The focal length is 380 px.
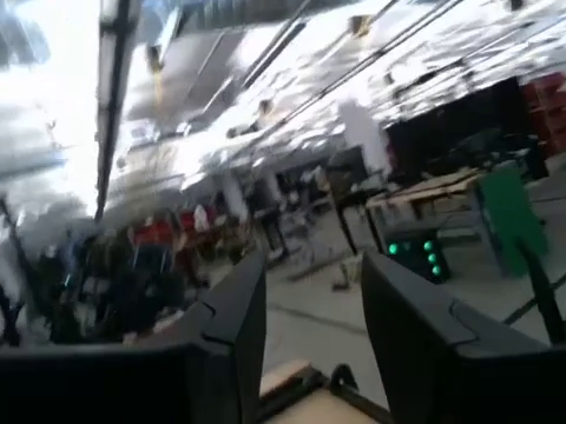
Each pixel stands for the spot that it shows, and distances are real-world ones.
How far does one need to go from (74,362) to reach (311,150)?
5.281 m

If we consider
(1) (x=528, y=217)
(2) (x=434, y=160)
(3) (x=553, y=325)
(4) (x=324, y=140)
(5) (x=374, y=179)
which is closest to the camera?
(3) (x=553, y=325)

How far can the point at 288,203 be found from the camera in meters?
5.297

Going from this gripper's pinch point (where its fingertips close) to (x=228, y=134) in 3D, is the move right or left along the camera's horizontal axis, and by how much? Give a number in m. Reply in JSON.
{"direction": "left", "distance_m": 0.761}

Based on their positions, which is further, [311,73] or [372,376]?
[311,73]

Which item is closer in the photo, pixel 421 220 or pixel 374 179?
pixel 421 220

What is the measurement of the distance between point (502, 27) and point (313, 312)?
10.888 ft

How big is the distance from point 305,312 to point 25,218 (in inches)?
128.28

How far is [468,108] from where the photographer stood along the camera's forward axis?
12.189ft

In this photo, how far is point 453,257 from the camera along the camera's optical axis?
380.8 cm

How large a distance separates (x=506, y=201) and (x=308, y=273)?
2612mm

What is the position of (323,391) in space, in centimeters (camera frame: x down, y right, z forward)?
(38.8, 8.7, 83.2)

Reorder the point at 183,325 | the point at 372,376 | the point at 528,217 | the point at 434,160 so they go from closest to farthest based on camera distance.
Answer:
the point at 183,325 → the point at 372,376 → the point at 528,217 → the point at 434,160

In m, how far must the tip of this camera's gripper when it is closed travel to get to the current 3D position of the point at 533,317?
2.958

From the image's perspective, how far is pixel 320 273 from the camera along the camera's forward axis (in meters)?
4.941

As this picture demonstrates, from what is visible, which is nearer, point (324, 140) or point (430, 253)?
point (430, 253)

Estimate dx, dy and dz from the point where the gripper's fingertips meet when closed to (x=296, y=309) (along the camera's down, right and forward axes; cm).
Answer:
(98.2, 12.9, 385.6)

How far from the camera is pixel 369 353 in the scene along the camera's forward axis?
8.795 feet

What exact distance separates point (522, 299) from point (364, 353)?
3.892ft

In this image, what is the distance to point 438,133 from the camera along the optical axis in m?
3.832

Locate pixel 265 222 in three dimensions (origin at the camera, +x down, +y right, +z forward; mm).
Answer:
(138, -240, 5318)

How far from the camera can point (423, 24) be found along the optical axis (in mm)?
3949

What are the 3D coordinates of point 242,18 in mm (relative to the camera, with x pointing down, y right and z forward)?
(-1661, -350, 3260)

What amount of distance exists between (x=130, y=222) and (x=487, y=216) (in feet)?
13.071

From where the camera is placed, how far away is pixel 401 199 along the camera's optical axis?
12.186 ft

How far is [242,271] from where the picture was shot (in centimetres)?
9.1

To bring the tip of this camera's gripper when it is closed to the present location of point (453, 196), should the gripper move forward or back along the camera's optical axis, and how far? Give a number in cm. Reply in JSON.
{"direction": "forward", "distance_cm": 311.5}
